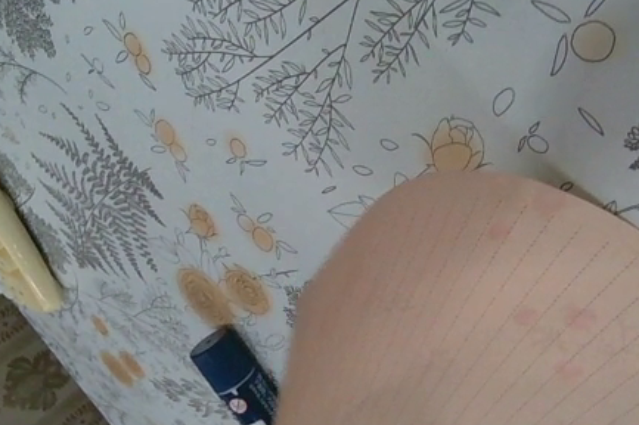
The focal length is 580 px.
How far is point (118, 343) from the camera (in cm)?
43.8
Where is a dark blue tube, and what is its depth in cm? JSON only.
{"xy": [235, 385], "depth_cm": 29.9}
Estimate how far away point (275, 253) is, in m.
0.245
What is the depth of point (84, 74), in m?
0.256
